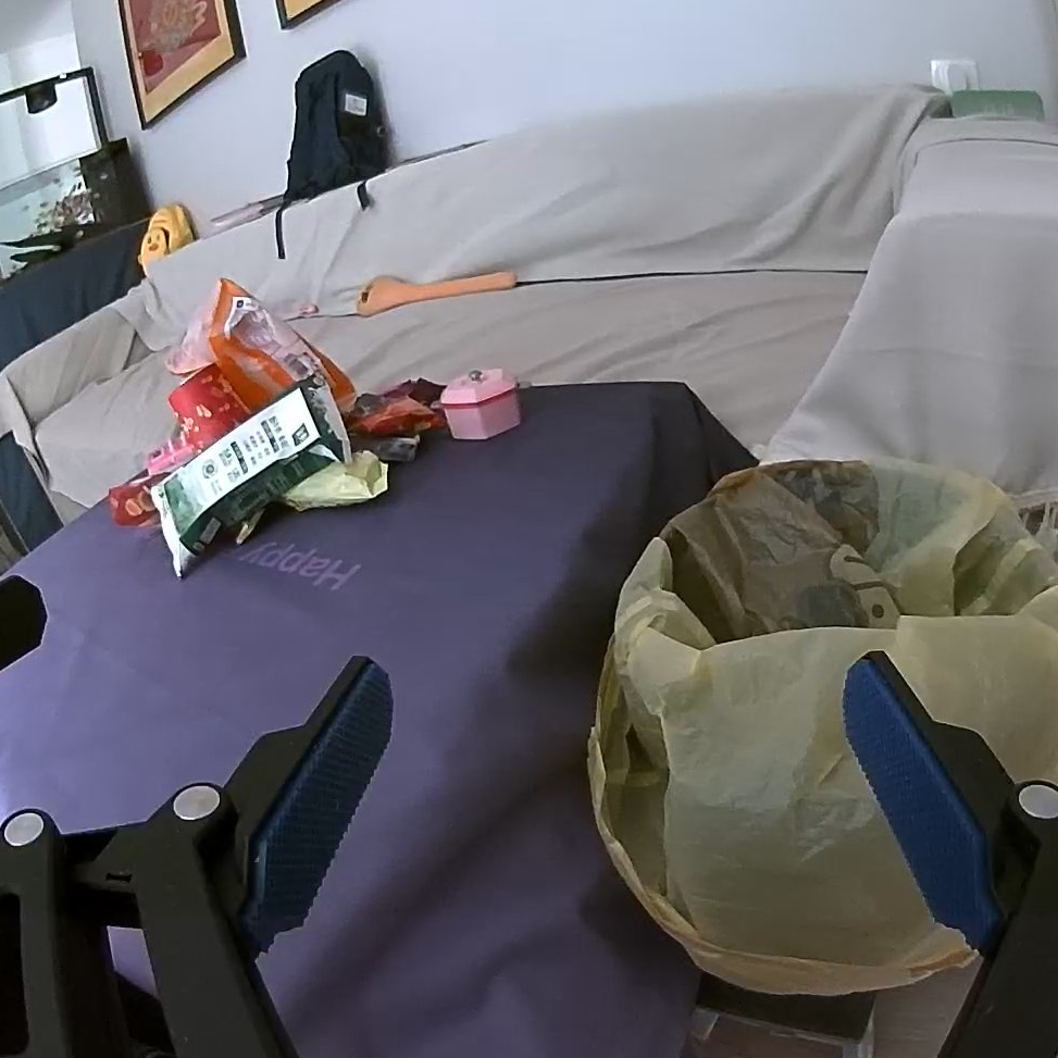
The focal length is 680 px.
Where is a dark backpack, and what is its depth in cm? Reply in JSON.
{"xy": [340, 117], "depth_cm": 130.9}
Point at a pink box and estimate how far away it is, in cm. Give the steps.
Position in the image: (480, 402)
Edge pixels: (444, 409), (518, 399)
Apparent size = sqrt((518 - 444)^2 + (409 - 399)^2) = 75 px
True size: about 6.0 cm
Depth = focal length * true size / apparent size = 680 * 6.0 / 75 = 54.4 cm
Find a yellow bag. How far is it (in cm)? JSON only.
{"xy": [738, 820], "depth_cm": 21.0}
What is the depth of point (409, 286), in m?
1.29
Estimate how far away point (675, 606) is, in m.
0.29
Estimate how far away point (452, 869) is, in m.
0.22
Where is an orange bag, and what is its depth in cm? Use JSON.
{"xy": [237, 334], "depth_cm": 44.3}
